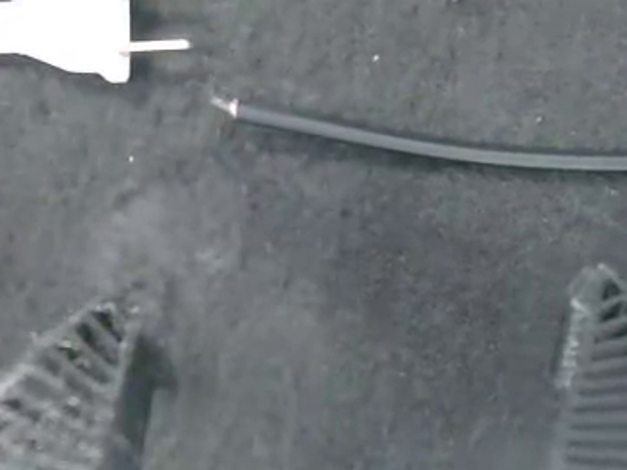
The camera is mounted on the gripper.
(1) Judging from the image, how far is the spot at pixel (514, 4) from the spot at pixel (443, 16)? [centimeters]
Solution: That's roughly 1.4 centimeters.
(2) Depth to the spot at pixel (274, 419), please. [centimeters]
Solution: Roughly 16.3 centimeters from the viewpoint.
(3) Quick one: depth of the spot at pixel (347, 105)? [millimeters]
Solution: 166 millimeters or so.
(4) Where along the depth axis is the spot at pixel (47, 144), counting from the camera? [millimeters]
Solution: Estimated at 167 millimeters.
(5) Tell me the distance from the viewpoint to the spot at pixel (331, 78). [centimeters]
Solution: Looks like 16.6 centimeters.
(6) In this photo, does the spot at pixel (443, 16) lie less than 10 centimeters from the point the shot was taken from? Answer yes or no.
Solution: no
